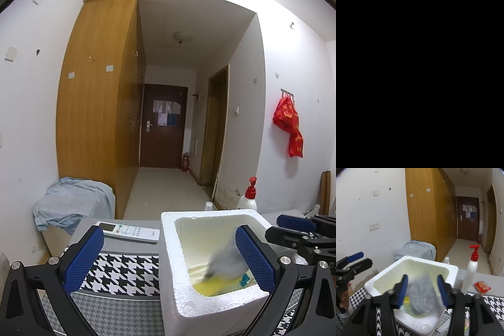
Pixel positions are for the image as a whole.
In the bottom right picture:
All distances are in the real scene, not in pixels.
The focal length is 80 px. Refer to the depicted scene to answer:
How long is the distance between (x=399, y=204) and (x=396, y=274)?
1404mm

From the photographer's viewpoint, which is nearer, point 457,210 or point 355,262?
point 355,262

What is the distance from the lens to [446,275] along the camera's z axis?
18.5 centimetres

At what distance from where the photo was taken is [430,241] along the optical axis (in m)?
1.458

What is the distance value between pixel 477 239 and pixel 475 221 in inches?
33.14

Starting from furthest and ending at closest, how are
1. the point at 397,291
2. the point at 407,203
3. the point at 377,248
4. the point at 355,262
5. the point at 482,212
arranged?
the point at 482,212 → the point at 407,203 → the point at 377,248 → the point at 355,262 → the point at 397,291

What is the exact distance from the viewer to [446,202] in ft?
5.252

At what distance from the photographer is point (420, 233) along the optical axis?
1507mm

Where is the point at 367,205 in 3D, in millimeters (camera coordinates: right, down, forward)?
(-718, -652, 768)

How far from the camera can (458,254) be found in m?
2.105

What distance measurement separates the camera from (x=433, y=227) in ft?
4.264

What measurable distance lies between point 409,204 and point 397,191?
1.214 ft

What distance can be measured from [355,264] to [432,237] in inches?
53.91

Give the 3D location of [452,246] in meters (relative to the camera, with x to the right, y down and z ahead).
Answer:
(1.167, -0.214, 2.649)

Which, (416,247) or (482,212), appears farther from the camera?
(482,212)

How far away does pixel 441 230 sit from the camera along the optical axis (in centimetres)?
148.0

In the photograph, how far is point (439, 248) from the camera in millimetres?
1554
